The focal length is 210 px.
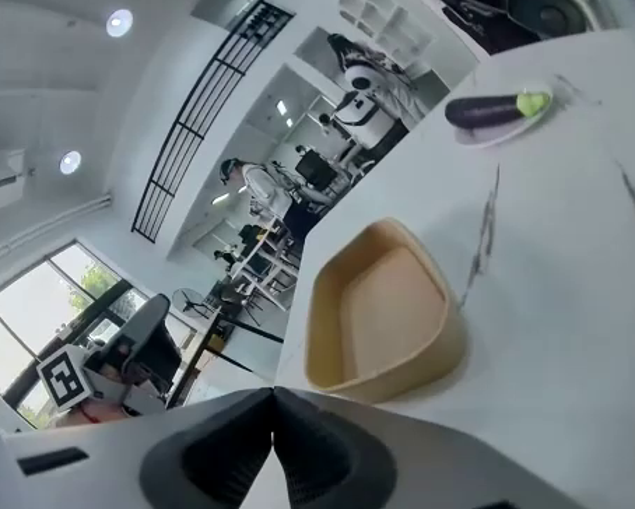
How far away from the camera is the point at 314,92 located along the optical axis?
591.0cm

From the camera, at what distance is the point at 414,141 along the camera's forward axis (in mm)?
439

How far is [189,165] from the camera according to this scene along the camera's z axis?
369.0cm

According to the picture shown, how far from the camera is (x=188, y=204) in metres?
3.916

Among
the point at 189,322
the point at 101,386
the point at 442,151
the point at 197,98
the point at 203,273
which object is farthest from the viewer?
the point at 203,273

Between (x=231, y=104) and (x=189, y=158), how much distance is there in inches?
53.23

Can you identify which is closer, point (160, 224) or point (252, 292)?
point (252, 292)

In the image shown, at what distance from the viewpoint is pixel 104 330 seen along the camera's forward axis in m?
2.456

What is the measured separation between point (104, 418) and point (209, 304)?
440.6cm

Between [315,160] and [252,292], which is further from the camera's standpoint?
[315,160]

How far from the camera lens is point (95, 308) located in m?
2.485

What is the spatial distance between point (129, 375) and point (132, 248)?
17.949ft

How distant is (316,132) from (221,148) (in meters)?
4.092

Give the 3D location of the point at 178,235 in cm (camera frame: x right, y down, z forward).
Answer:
(-318.5, -52.9, 426.8)

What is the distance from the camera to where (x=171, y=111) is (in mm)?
3235

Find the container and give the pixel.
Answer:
(379, 308)

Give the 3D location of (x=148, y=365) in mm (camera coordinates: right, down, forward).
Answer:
(-216, 142, 195)

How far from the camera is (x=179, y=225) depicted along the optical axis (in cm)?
408.5
